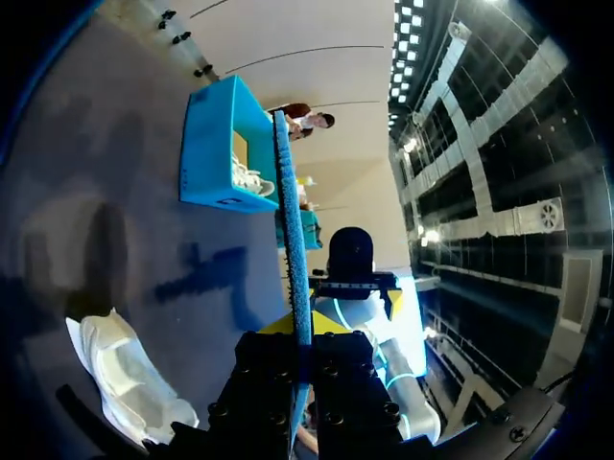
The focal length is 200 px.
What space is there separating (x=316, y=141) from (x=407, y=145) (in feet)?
16.527

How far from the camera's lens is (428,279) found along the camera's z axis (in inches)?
208.89

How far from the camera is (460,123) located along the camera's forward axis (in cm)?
312.3

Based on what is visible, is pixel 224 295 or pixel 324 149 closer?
pixel 224 295

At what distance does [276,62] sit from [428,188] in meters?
5.611

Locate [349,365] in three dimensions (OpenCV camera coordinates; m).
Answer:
(0.017, 0.050, 0.065)

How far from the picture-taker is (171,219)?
34.8 centimetres

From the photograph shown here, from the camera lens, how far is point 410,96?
429.8cm

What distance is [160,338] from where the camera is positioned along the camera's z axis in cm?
26.5

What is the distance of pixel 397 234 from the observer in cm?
224.9

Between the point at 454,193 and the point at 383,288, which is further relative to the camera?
the point at 454,193

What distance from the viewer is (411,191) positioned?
6.020 meters

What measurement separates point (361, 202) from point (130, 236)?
2441 millimetres

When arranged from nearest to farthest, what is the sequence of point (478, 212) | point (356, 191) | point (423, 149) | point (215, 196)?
point (215, 196)
point (356, 191)
point (478, 212)
point (423, 149)

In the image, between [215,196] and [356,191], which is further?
[356,191]

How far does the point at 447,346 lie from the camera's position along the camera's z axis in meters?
4.239

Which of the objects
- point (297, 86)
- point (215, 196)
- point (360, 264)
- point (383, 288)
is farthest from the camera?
point (297, 86)

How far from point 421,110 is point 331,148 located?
4499 millimetres

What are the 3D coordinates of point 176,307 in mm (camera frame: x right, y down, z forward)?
(-257, 145, 327)

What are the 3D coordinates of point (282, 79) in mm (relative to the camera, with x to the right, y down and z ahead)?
(-237, -1623, 1650)

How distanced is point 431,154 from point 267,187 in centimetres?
612.7

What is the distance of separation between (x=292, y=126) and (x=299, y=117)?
139 mm

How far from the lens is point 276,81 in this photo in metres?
1.686
